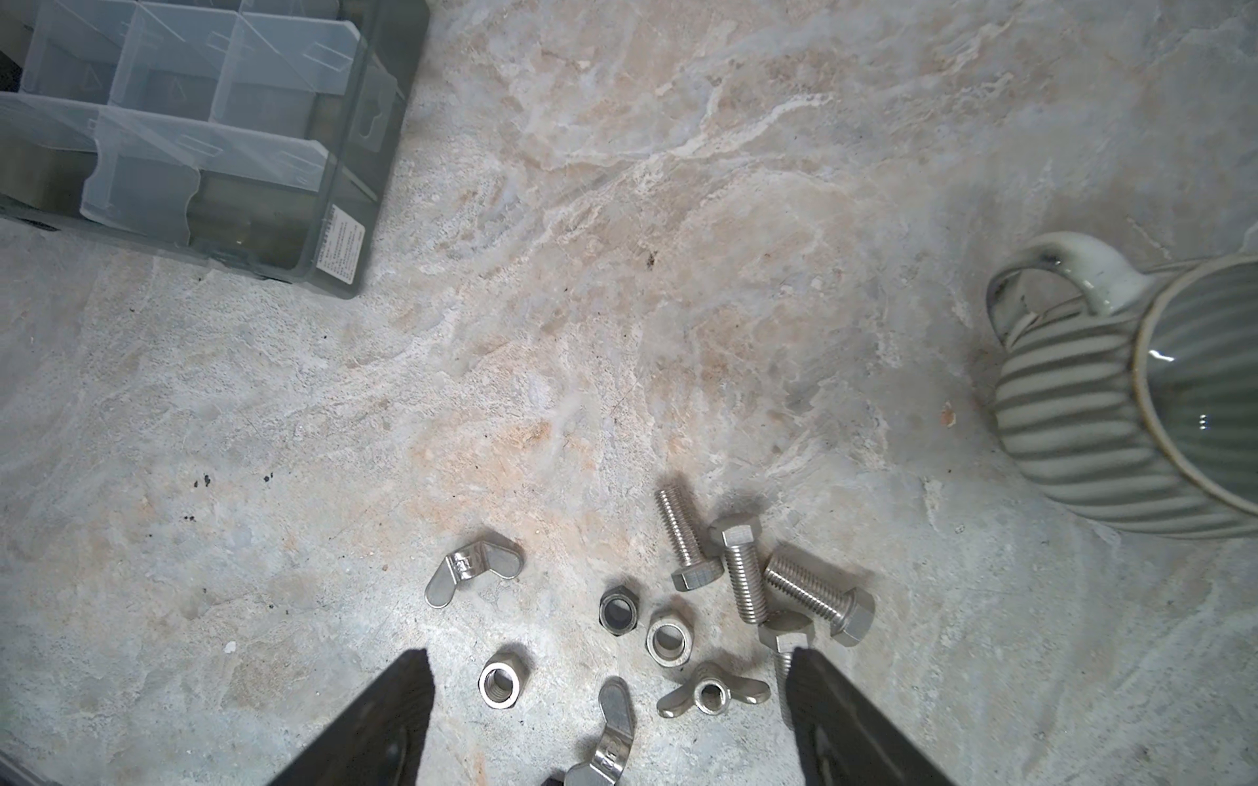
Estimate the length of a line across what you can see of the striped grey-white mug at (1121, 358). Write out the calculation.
Real size ~ 9.9 cm
Endpoints: (1121, 254), (1121, 529)
Size in pixels = 529 - 254 = 275 px
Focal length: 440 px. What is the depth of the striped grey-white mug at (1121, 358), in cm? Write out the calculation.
Distance from the camera = focal length * real size / size in pixels = 440 * 9.9 / 275 = 15.8 cm
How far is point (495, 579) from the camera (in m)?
0.260
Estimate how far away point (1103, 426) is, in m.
0.160
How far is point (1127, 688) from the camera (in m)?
0.207
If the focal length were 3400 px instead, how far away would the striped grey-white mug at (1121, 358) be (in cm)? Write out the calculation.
Distance from the camera = focal length * real size / size in pixels = 3400 * 9.9 / 275 = 122.4 cm
